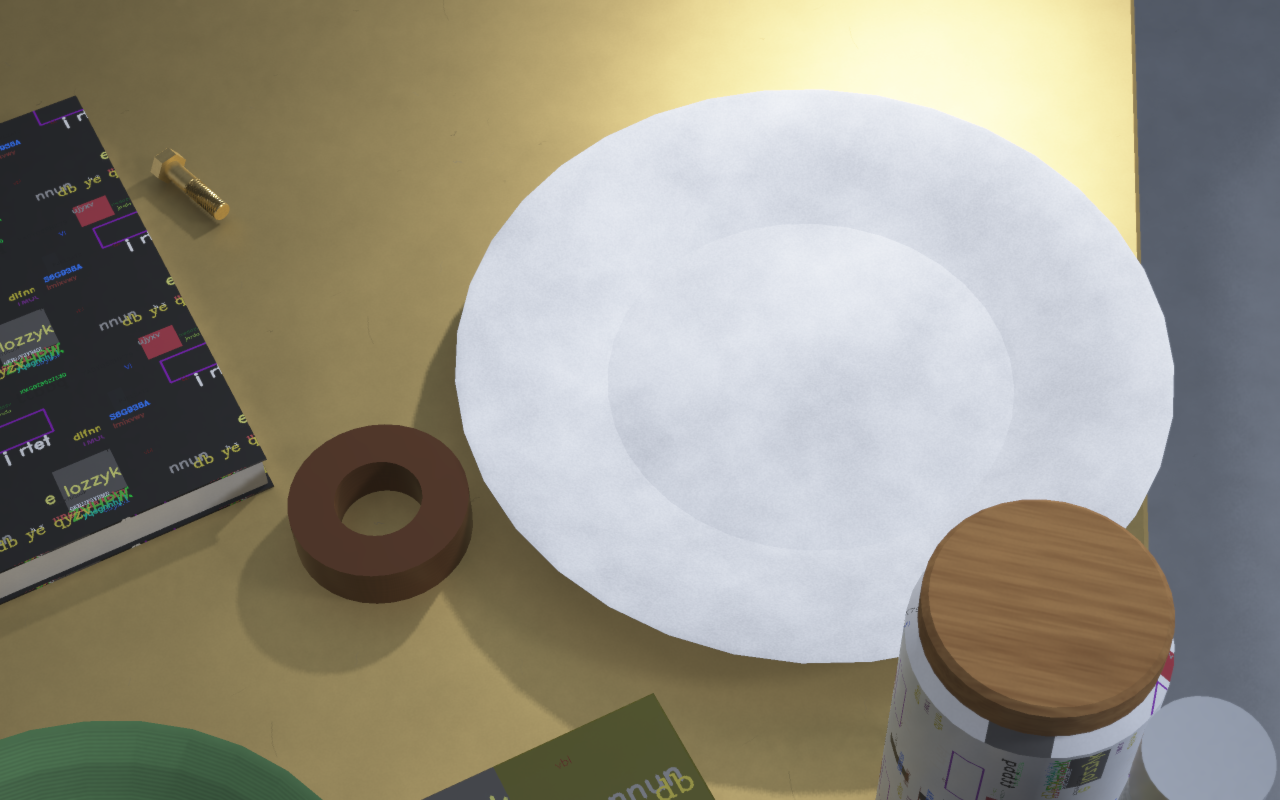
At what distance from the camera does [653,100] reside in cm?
92.8

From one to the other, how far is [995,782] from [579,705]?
0.618ft

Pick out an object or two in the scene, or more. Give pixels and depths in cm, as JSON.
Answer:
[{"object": "bolt", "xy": [188, 182], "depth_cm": 89.2}]

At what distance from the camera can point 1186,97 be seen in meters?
2.00

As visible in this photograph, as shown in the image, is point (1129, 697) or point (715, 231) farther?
point (715, 231)

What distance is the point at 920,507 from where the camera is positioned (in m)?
0.80

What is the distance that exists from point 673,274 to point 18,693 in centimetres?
29.5

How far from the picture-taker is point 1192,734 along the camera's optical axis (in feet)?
1.62

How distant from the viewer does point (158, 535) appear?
2.633ft

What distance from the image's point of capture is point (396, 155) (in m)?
0.91

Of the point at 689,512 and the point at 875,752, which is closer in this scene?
the point at 875,752

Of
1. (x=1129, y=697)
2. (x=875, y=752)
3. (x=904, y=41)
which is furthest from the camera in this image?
(x=904, y=41)

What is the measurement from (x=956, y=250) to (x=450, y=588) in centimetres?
24.6

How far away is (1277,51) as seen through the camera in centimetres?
202.9

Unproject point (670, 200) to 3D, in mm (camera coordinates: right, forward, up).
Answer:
(12, 881, 81)

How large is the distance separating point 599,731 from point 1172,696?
101.1 centimetres

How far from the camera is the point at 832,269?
867 mm

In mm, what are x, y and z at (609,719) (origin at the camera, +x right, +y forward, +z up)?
(-10, 724, -106)
